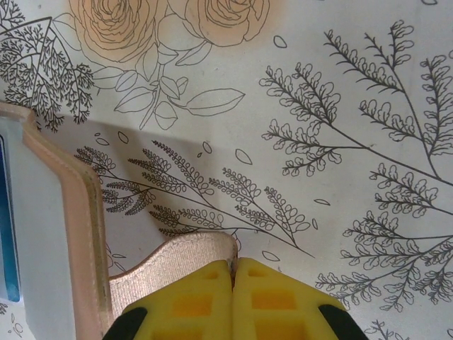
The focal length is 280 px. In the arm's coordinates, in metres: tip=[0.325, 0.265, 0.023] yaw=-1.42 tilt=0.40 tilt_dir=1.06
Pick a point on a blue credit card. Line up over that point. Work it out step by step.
Blue credit card: at (13, 288)
Going straight down, the gripper lands at: (240, 261)
Error right in the image: about -0.117 m
Error up in the image: about -0.031 m
Image right, in the arm's axes = (cos(yaw), sin(yaw)) = (cos(-1.42), sin(-1.42)) = (0.150, -0.989)
Image up, in the arm's axes = (-sin(yaw), cos(yaw)) = (0.989, 0.150)
Move = error right * image right + error up * image up = -0.117 * (0.150, -0.989) + (-0.031) * (0.989, 0.150) = (-0.048, 0.111) m
Target = tip + move = (0.325, 0.265) + (-0.048, 0.111) = (0.277, 0.376) m
Length of the move = sqrt((-0.048)^2 + 0.111^2) = 0.121 m
Already lined up (within 0.02 m)? 0.121 >= 0.02, so no
